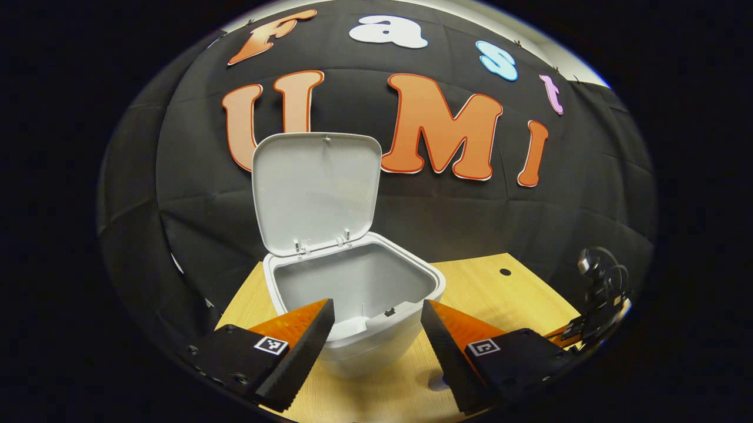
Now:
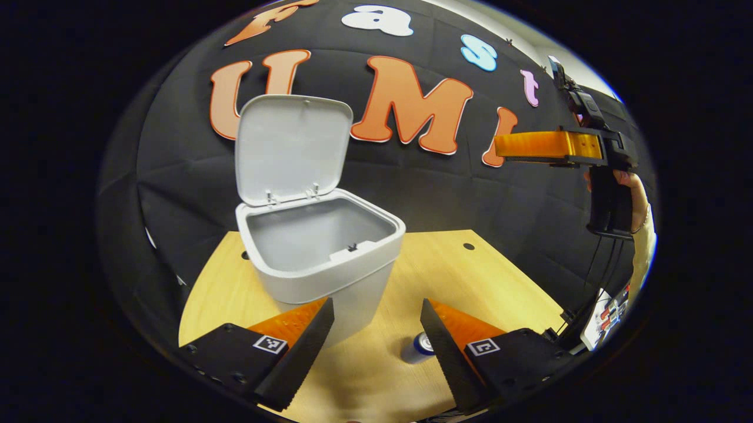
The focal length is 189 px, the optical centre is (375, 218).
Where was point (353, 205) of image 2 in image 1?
[387, 251]
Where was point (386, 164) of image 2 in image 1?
[420, 196]
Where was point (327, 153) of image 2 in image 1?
[357, 194]
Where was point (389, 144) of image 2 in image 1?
[422, 175]
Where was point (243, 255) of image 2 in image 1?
hidden
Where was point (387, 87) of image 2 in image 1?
[414, 110]
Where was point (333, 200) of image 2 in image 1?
[365, 245]
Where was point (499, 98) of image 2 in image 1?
[527, 111]
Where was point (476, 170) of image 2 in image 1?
[512, 192]
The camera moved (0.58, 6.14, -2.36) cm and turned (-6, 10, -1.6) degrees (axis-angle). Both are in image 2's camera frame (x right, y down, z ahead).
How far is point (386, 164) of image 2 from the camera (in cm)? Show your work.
Match in image 1: (420, 196)
Lens distortion: too large to triangulate
Depth ≈ 57.6 cm
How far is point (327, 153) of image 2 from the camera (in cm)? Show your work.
Match in image 1: (357, 194)
Lens distortion: too large to triangulate
Depth ≈ 34.2 cm
